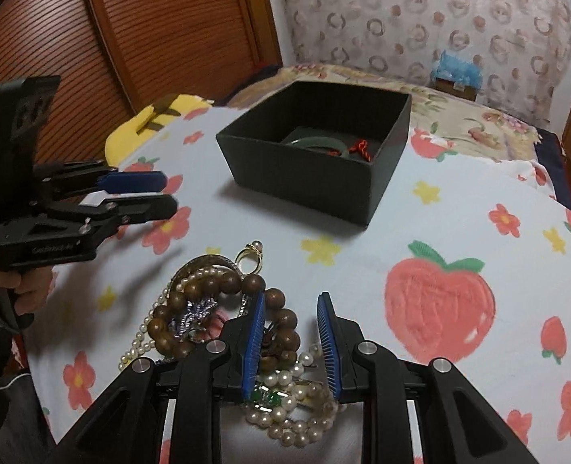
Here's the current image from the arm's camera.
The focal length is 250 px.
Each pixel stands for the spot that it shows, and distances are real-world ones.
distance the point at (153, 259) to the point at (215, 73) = 107.1 cm
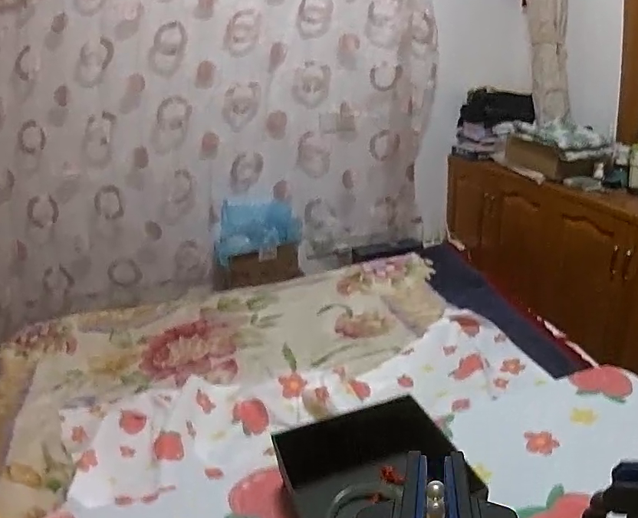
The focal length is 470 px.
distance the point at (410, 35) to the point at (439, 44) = 16.7 cm
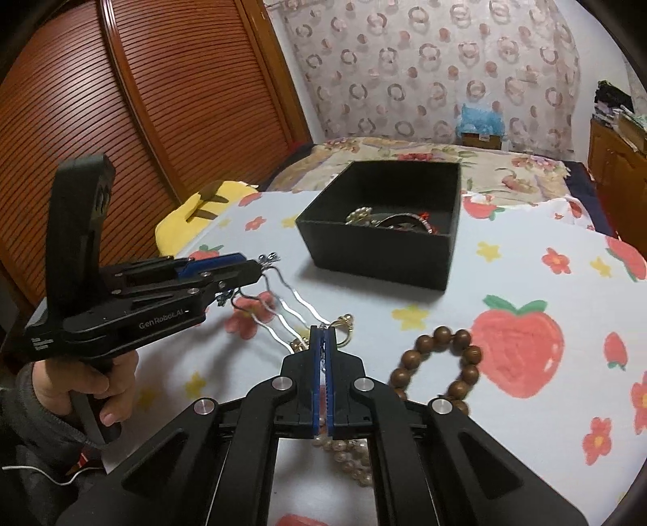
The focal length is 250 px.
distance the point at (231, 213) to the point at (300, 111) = 203.7 cm
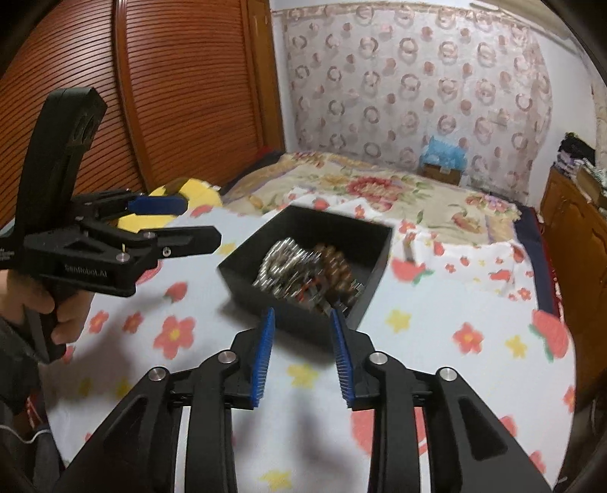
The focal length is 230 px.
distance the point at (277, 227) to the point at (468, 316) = 23.5 cm
